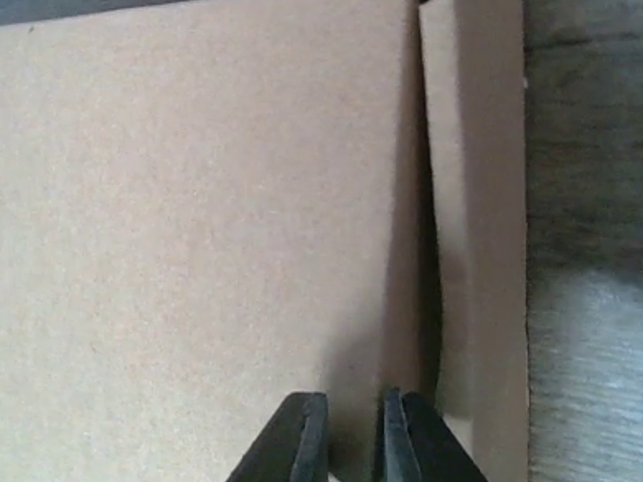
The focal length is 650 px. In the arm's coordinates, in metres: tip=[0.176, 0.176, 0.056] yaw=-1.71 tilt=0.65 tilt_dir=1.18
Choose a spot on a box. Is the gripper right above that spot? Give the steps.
Box: pixel (155, 213)
Where the gripper would land: (355, 428)
Error right in the picture ≈ -0.051 m
Error up in the picture ≈ 0.022 m
Picture right, in the arm's axes = (cos(yaw), sin(yaw)) = (cos(-1.71), sin(-1.71)) = (-0.139, -0.990)
Picture up, in the arm's axes = (-sin(yaw), cos(yaw)) = (0.990, -0.139)
Move = error right × picture right + error up × picture up = -0.051 × (-0.139, -0.990) + 0.022 × (0.990, -0.139) = (0.029, 0.047) m
New position = tip + move = (0.176, 0.176) + (0.029, 0.047) = (0.205, 0.223) m
Length of the move = √(0.029² + 0.047²) = 0.055 m
Lined up (within 0.02 m)? 0.055 ≥ 0.02, so no
